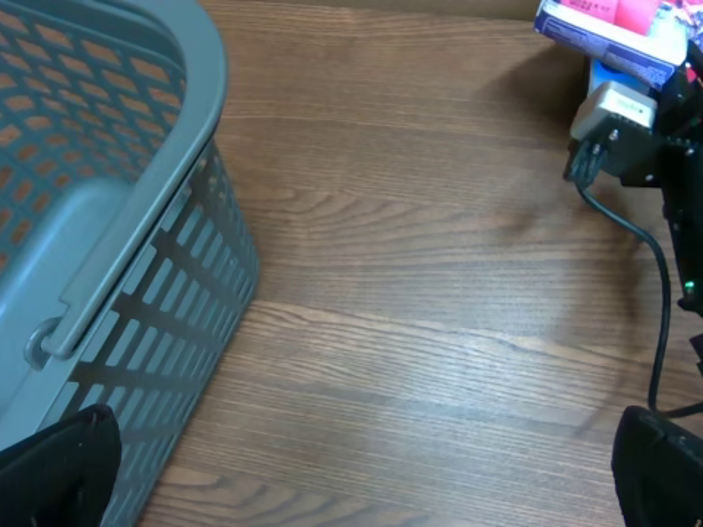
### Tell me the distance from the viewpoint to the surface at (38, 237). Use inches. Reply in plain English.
Its depth is about 18.7 inches.

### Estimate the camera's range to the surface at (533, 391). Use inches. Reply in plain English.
Its depth is about 16.8 inches.

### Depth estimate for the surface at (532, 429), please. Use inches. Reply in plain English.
Somewhere near 16.4 inches.

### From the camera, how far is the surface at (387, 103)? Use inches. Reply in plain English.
Approximately 21.1 inches.

